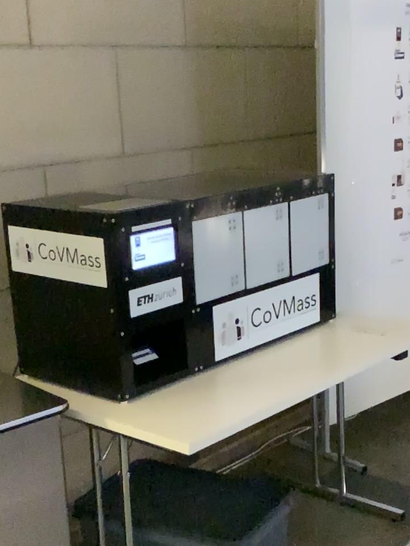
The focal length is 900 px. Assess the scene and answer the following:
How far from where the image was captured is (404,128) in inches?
147

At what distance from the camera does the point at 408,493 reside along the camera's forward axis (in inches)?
130

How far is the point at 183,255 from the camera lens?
2.57 metres

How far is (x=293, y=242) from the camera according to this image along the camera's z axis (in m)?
2.96

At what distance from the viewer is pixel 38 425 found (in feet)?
7.54

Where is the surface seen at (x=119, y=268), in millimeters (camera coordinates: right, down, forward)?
(-226, -11, 2421)

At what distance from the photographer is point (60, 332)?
2545 mm

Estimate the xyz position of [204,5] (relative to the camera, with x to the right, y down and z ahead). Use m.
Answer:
(0.00, -1.09, 3.76)

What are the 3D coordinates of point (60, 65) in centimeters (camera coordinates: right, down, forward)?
(-50, -72, 323)

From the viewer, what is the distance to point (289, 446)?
3.74 meters

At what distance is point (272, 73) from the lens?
4.19m

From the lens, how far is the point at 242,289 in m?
2.78
